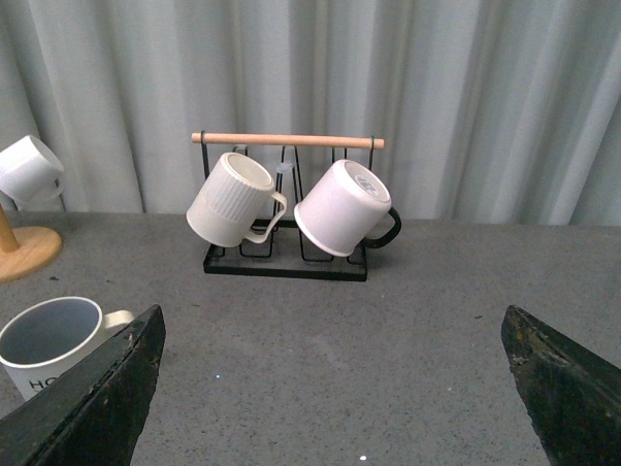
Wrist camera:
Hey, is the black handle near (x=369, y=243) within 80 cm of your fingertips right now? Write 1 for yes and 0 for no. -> 1
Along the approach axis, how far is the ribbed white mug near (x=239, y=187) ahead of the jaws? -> 36.3 cm
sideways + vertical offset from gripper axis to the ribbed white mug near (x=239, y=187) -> 7.0 cm left / 13.5 cm down
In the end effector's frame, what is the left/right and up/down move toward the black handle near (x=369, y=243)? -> 9.3 cm right / 22.3 cm down
